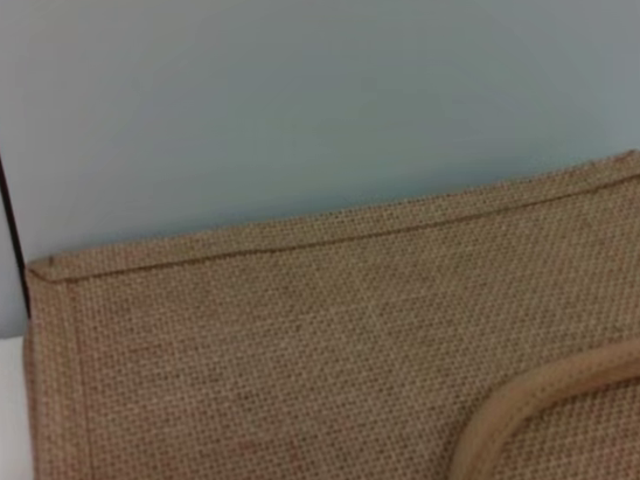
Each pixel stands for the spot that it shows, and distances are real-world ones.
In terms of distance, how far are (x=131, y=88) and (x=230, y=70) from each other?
3.1 centimetres

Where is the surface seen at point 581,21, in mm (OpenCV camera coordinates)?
(91, -76, 256)

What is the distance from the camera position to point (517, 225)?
0.277 metres

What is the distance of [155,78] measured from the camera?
217 mm

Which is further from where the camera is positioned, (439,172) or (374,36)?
(439,172)

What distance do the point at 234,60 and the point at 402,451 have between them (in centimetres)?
12.7

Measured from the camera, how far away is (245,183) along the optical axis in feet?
0.835

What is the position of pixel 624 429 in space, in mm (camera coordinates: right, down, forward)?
(90, 56, 214)

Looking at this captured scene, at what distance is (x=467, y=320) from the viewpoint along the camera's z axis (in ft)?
0.784

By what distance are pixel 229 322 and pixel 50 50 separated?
9.7 cm

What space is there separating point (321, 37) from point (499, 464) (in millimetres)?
137

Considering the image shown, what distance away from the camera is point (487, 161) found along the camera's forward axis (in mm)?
286

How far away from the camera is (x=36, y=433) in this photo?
0.653 feet

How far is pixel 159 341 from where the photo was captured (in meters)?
0.220

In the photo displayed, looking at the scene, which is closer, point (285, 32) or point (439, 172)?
point (285, 32)

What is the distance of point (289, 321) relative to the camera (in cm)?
23.1

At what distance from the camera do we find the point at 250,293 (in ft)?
0.781

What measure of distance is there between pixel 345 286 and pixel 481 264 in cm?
5.2

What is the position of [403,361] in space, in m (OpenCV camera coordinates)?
(0.026, 0.038, 0.223)

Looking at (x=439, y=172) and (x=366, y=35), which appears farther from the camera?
(x=439, y=172)

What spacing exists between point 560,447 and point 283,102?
136 millimetres
